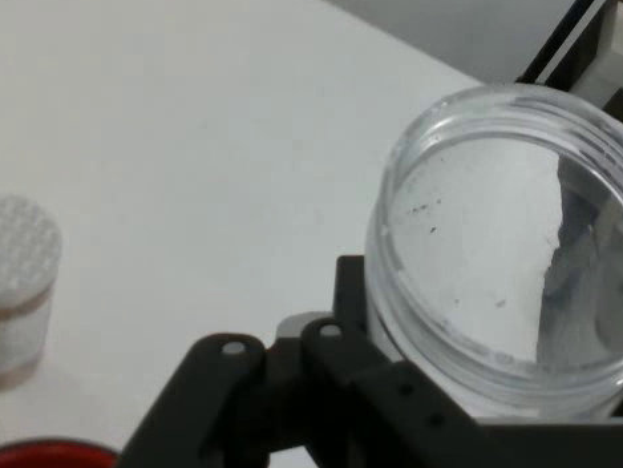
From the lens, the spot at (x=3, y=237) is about 46 centimetres away.
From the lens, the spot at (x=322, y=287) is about 66 centimetres away.
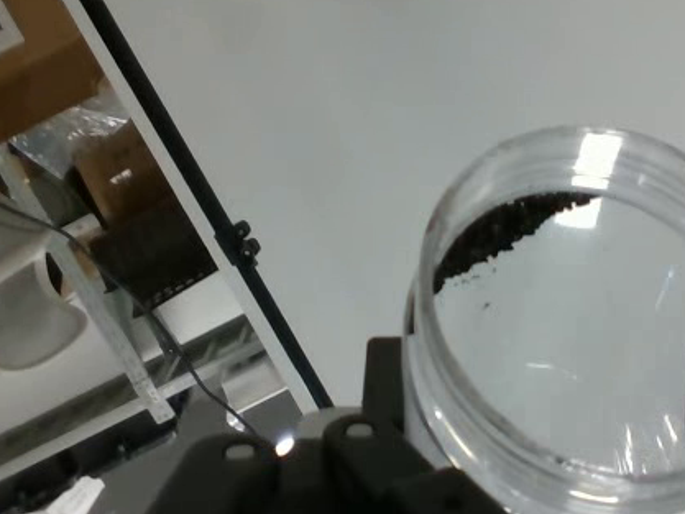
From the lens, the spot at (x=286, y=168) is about 115 centimetres away.
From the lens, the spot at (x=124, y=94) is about 102 centimetres away.
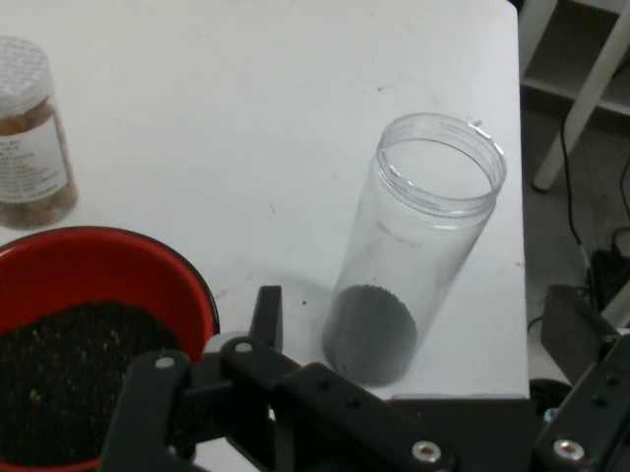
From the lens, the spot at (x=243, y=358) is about 14 centimetres away.
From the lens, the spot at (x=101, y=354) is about 34 centimetres away.
